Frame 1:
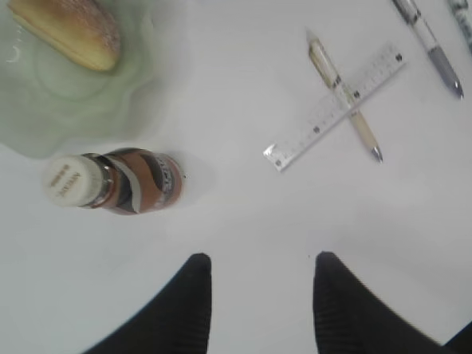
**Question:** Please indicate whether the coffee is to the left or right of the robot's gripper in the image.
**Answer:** left

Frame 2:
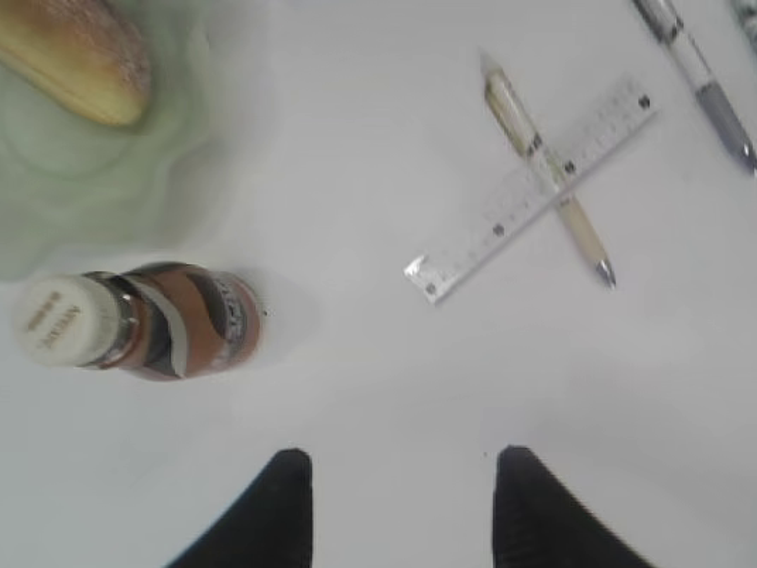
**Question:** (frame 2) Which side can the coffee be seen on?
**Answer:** left

